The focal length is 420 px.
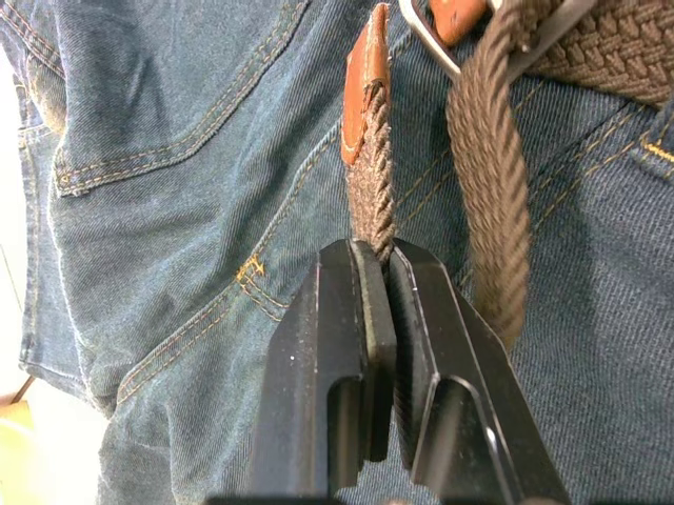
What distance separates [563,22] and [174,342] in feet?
0.53

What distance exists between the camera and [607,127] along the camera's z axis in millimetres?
97

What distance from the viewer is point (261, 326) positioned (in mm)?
147

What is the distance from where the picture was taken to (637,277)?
9.7cm

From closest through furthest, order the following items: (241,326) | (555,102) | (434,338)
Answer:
(434,338) → (555,102) → (241,326)

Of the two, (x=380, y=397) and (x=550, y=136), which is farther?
(x=550, y=136)

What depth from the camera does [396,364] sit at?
2.72 inches

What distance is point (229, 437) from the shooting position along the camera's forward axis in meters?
0.15

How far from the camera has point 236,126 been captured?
0.15 metres

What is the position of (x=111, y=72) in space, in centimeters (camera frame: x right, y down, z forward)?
(-9.3, -7.3, 16.8)

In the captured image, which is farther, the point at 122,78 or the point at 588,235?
the point at 122,78

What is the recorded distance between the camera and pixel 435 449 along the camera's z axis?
6.3 centimetres

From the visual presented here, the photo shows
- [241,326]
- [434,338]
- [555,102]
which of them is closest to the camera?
[434,338]

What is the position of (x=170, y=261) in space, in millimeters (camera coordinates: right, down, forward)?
(-66, 4, 163)

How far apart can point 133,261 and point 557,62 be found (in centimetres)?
16.1

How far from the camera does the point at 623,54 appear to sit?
86 millimetres

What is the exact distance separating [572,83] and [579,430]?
8.7cm

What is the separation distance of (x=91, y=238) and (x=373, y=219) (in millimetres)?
135

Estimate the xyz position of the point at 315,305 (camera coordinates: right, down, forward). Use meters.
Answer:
(-0.004, 0.009, 0.066)

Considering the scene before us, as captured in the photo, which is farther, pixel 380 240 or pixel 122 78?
pixel 122 78

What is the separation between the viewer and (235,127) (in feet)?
0.50

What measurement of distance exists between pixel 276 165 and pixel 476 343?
95 mm

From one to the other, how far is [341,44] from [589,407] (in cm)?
12.0
